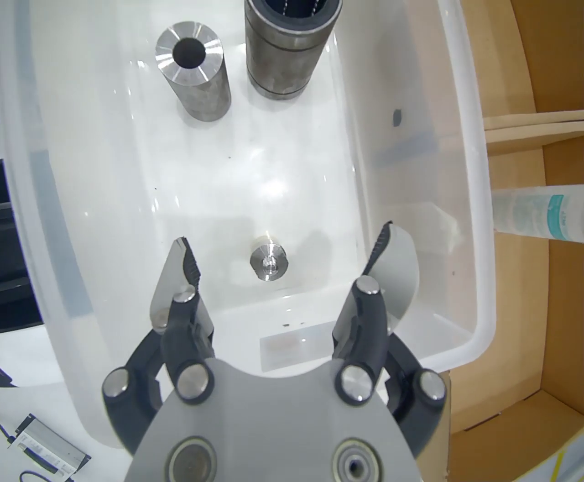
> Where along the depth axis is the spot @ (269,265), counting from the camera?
Approximately 0.172 m.
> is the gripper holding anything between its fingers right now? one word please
no
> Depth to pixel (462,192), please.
Approximately 0.097 m.
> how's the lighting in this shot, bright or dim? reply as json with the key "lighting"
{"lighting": "bright"}
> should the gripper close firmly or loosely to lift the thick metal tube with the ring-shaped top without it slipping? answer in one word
firmly
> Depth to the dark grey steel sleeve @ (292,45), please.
Approximately 0.110 m.
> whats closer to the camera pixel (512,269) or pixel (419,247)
Pixel (419,247).
